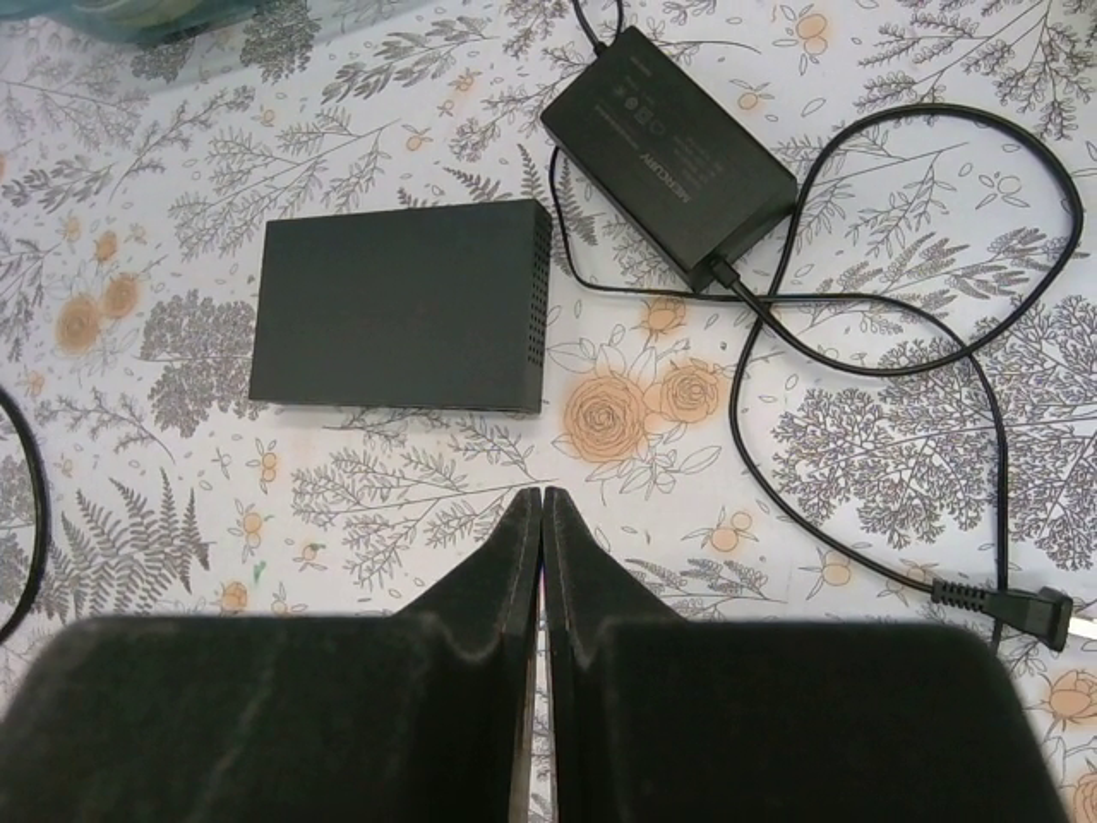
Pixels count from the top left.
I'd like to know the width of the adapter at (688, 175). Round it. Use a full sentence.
For the adapter at (688, 175), the width is 2 inches.
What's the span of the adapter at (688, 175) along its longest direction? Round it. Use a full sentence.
The real-world length of the adapter at (688, 175) comes to approximately 4 inches.
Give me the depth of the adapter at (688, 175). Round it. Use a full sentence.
The image puts the adapter at (688, 175) at a depth of 11 inches.
